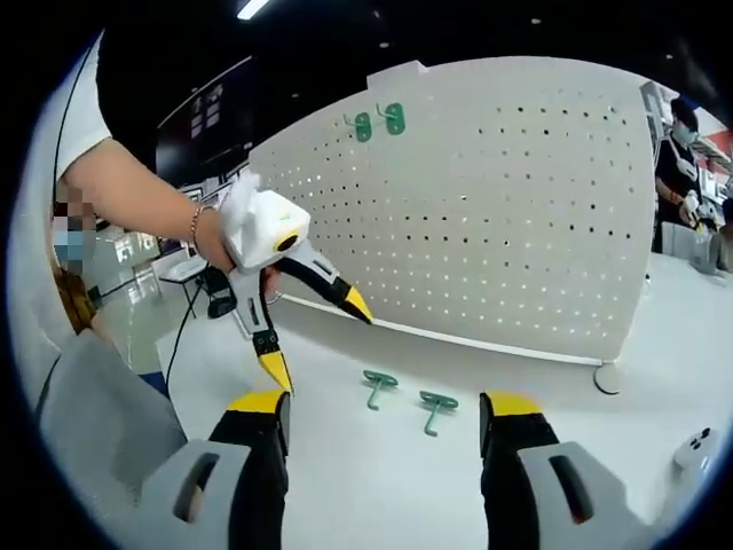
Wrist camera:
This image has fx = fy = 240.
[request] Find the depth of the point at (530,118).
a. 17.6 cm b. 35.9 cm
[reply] a. 17.6 cm
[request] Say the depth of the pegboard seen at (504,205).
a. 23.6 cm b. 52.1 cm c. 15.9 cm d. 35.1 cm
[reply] a. 23.6 cm
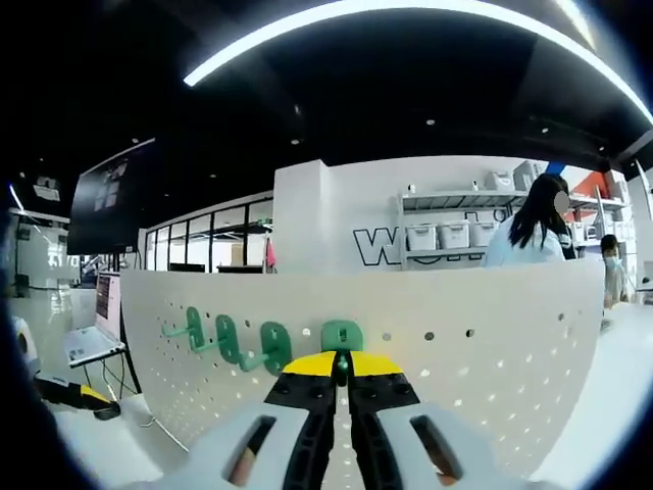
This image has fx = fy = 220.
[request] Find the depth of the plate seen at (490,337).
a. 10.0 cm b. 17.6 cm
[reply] a. 10.0 cm
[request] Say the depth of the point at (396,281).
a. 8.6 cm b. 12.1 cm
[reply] b. 12.1 cm
